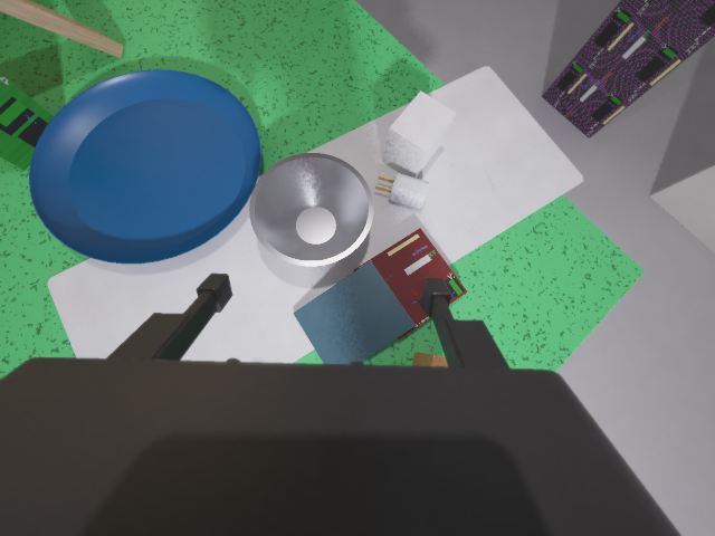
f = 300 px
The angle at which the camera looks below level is 75 deg.
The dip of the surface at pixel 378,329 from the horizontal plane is 11 deg.
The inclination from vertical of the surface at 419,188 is 90 deg.
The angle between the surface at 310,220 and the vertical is 90 deg.
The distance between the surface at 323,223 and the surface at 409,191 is 10.0 centimetres.
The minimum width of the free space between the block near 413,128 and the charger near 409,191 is 0.7 centimetres.
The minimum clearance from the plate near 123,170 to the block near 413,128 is 13.6 centimetres.
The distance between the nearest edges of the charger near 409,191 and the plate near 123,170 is 12.6 centimetres.
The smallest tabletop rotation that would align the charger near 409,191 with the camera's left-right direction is 16 deg.
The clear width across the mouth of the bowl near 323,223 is 10.8 centimetres.
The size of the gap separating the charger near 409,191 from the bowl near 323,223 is 3.5 centimetres.
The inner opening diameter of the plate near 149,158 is 23.0 centimetres.
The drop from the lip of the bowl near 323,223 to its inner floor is 4.6 centimetres.
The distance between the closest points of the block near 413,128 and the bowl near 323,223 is 5.5 centimetres.
